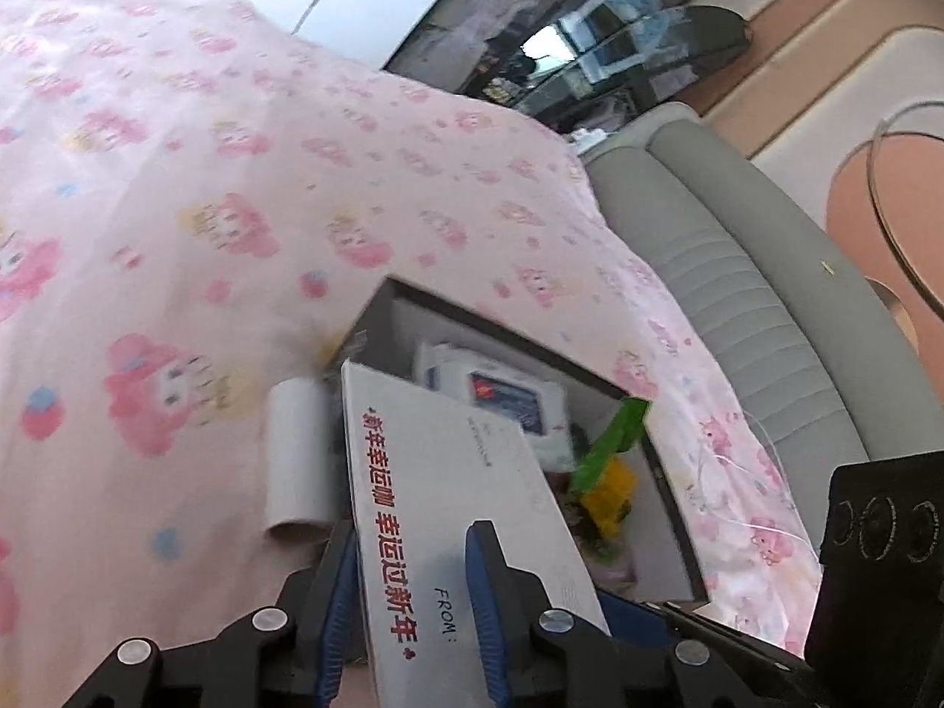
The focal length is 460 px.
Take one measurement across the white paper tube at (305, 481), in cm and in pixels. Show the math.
True span ≈ 10.5 cm
Edges: (305, 376), (305, 540)
Apparent span = 540 - 376 = 164 px
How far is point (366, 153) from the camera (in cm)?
62.7
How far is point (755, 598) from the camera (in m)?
0.445
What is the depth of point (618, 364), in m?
0.590
